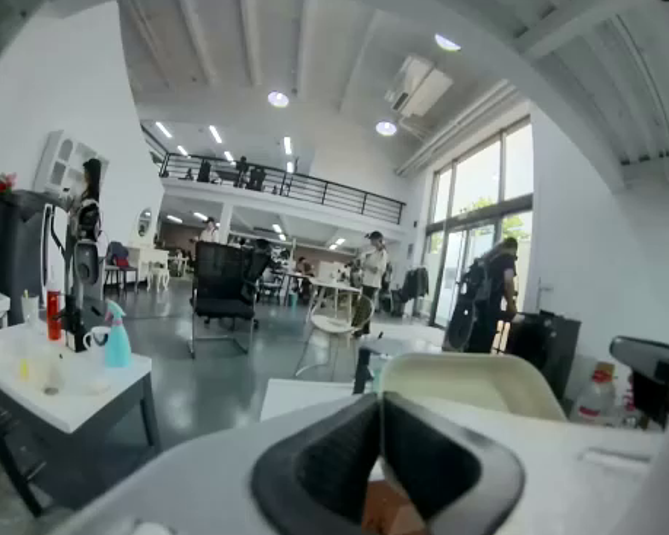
The point at [477, 108] or the point at [190, 322]: which one is nearer the camera?
the point at [190, 322]
What's the as-the-crow-flies distance from the point at [190, 322] to the point at [289, 328] in m?
about 1.23 m
Which of these is closer to the viewer: the point at [289, 328] or the point at [401, 235]?
the point at [289, 328]
